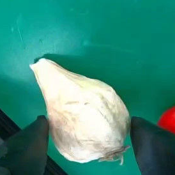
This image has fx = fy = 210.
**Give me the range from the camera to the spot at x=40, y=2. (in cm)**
10.5 centimetres

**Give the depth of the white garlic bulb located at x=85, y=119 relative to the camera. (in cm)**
10.1 centimetres

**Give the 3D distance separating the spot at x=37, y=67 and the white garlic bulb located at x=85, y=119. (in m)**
0.043 metres

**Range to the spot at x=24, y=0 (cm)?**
10.7 centimetres

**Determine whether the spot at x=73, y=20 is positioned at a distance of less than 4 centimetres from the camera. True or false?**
False

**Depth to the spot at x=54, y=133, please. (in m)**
0.109 metres

